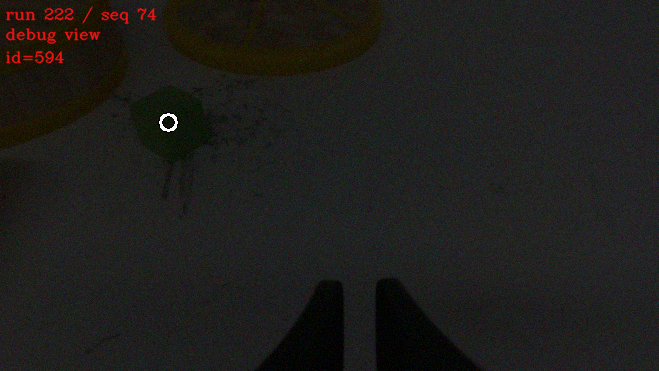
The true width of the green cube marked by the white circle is 4.4 cm.
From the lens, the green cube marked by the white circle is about 27.3 cm away.
